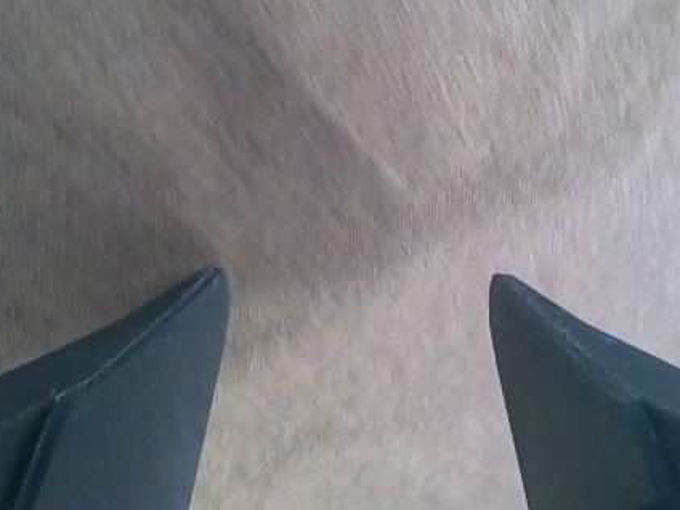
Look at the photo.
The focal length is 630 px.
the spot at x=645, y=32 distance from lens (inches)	7
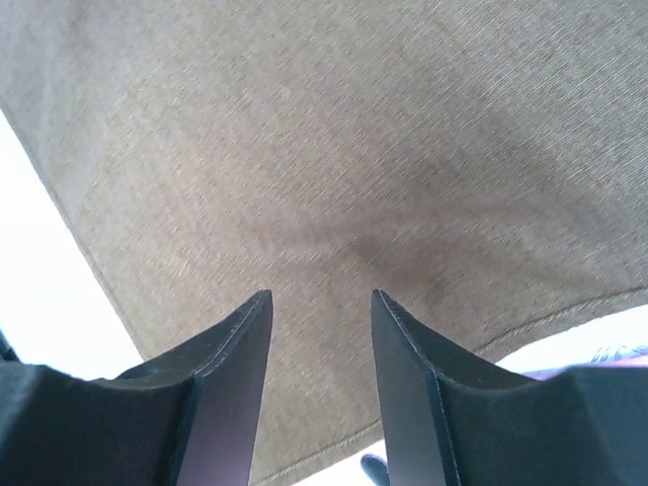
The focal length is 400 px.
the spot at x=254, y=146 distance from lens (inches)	9
